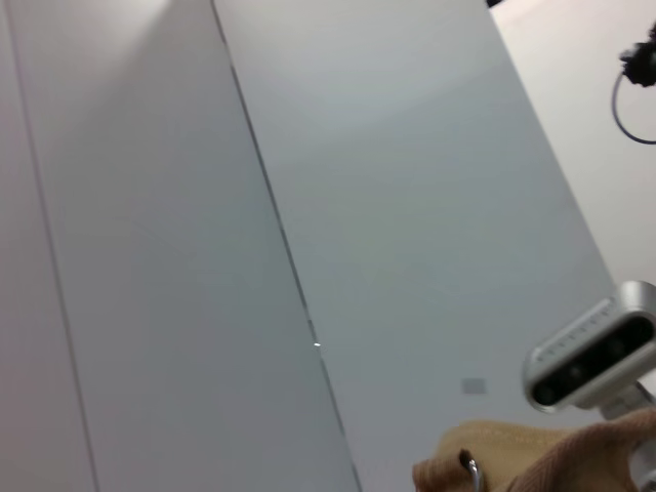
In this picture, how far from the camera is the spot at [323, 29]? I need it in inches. Somewhere near 35.8 inches.
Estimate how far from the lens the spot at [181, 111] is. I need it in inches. Looks like 33.7 inches.
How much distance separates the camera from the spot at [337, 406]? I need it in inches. Somewhere near 33.2 inches.
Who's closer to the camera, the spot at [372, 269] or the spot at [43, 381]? The spot at [43, 381] is closest.
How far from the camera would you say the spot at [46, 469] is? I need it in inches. Close to 20.0 inches.
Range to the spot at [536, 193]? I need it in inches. Approximately 28.7 inches.
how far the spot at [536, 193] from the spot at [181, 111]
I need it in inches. Roughly 18.6 inches.
